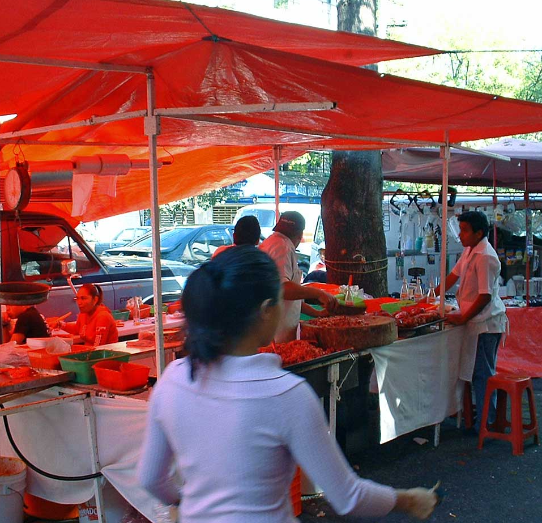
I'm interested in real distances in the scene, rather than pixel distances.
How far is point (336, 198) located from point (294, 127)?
2805 mm

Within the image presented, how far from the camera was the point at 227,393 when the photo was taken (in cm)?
171

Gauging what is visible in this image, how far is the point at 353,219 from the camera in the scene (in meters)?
8.61

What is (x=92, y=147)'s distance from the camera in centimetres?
713

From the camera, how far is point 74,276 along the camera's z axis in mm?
8425

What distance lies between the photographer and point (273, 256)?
5.77 meters

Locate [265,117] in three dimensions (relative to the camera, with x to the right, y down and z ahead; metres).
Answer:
(-0.04, -1.12, 5.36)

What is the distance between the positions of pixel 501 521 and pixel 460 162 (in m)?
7.10

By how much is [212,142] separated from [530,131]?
9.94 feet

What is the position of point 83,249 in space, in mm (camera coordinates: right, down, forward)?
(-2419, -153, 8885)

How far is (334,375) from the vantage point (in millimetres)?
5105

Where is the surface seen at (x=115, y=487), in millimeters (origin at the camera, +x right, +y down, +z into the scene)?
(-983, 1426, 4350)

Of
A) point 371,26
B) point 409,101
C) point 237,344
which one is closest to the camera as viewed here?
point 237,344

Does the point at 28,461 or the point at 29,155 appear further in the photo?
the point at 29,155

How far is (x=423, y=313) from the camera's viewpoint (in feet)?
21.0

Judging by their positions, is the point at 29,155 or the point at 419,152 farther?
the point at 419,152

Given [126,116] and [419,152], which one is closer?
[126,116]

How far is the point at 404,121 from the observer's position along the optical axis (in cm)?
566

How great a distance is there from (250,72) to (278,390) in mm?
2978

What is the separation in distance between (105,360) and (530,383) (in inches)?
150

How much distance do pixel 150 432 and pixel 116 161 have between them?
194 inches

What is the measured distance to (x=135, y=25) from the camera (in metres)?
3.55

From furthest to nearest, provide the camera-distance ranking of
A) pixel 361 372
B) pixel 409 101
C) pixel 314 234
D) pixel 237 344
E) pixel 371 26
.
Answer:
1. pixel 314 234
2. pixel 371 26
3. pixel 361 372
4. pixel 409 101
5. pixel 237 344
